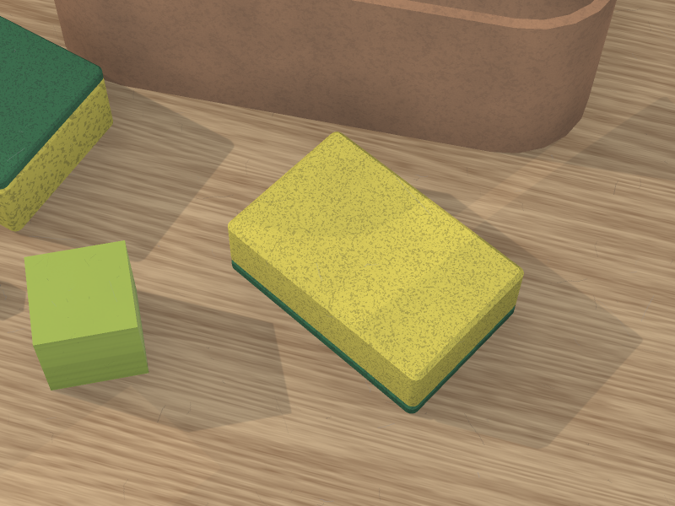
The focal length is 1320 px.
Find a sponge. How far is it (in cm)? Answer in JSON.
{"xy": [375, 270], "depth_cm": 53.5}
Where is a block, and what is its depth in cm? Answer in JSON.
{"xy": [85, 315], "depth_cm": 51.5}
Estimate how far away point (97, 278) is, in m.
0.523
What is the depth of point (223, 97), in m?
0.616
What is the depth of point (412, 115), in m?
0.597
